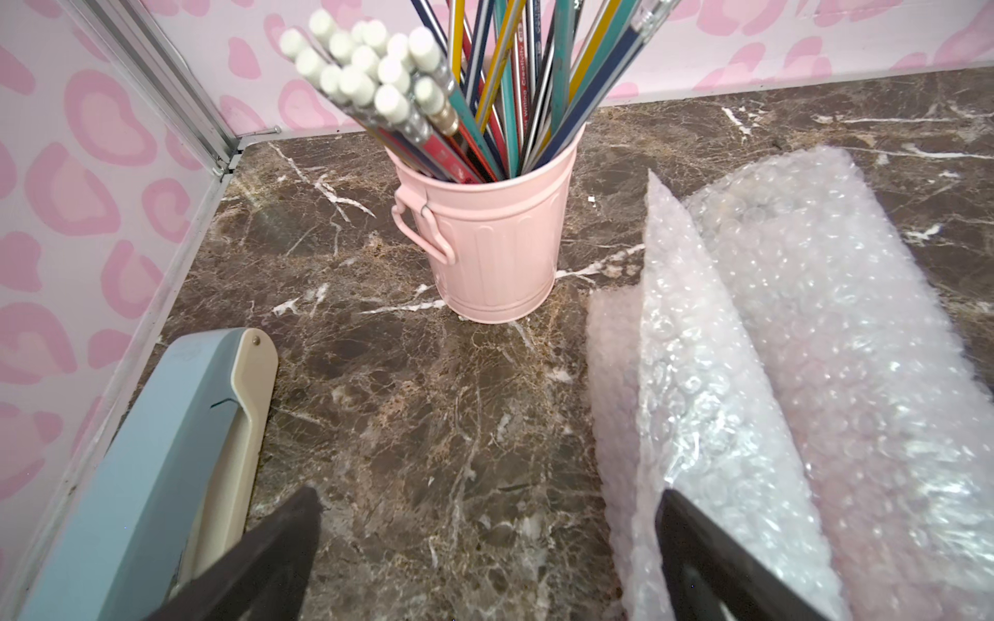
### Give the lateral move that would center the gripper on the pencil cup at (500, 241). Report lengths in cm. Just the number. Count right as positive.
0.7

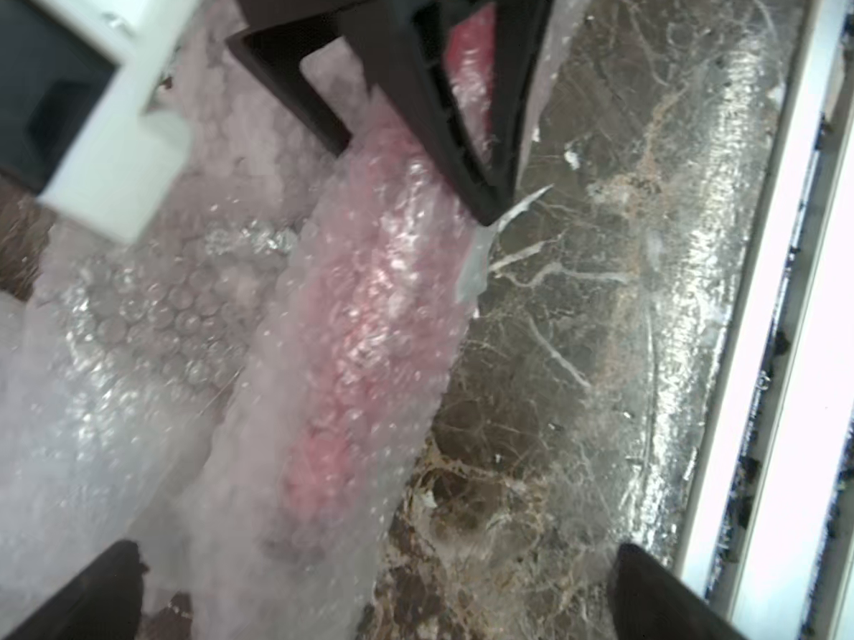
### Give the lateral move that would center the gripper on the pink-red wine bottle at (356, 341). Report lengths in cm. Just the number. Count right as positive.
-0.5

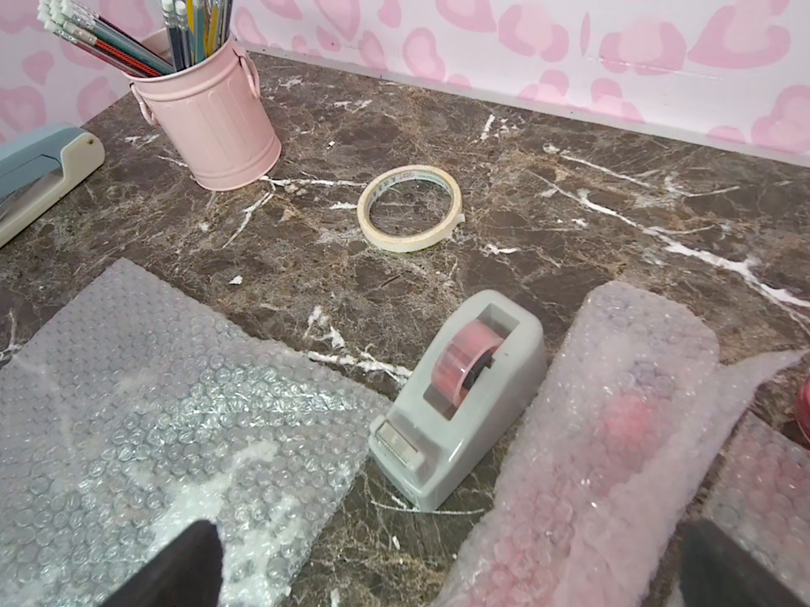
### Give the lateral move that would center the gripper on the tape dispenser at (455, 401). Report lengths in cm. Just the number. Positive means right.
0.3

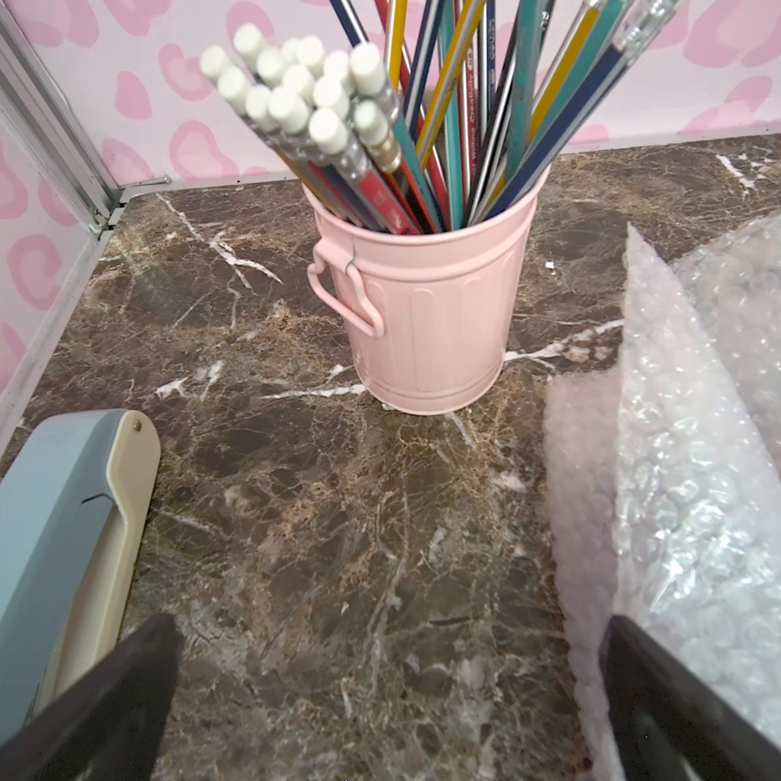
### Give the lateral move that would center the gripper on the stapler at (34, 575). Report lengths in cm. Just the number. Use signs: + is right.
-13.2

